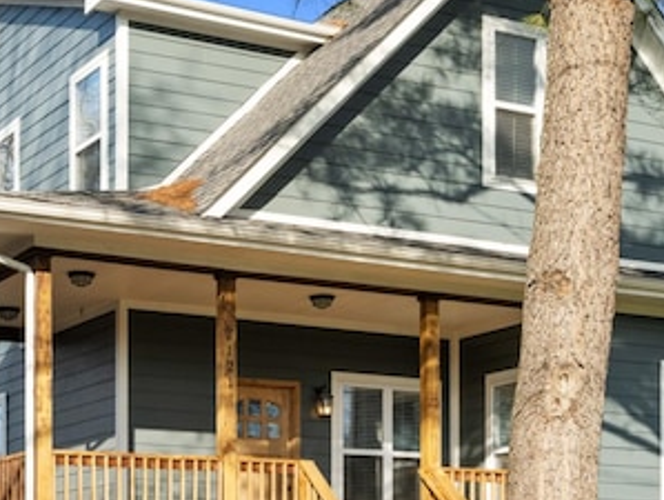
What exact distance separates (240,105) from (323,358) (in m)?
2.66

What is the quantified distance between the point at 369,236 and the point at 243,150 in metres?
1.38

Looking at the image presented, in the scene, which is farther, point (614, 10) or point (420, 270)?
point (420, 270)

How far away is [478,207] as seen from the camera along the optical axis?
16.5 meters

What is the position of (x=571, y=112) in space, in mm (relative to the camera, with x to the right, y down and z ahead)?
(1649, -947, 11751)

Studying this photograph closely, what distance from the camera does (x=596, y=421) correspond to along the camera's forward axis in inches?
447

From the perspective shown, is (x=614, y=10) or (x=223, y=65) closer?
(x=614, y=10)

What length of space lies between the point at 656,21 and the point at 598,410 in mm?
7587

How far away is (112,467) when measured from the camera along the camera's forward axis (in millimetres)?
13433

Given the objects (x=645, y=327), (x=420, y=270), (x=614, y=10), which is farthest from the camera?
(x=645, y=327)

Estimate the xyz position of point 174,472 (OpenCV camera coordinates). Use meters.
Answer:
(-1.40, 1.97, 15.11)

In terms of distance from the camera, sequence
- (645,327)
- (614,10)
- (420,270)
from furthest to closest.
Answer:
(645,327)
(420,270)
(614,10)

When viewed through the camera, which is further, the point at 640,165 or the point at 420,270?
the point at 640,165

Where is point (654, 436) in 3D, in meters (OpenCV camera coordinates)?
(3.27, 1.90, 17.35)

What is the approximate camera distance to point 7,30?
1940 centimetres

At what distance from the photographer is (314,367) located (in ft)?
54.9

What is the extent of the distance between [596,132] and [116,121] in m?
6.05

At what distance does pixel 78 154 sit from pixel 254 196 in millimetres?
3006

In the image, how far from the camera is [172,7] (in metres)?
16.4

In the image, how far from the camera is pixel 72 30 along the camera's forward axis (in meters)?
17.6

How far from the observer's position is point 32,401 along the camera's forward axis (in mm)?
12946

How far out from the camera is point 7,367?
1825cm

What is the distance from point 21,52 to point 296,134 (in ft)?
17.2
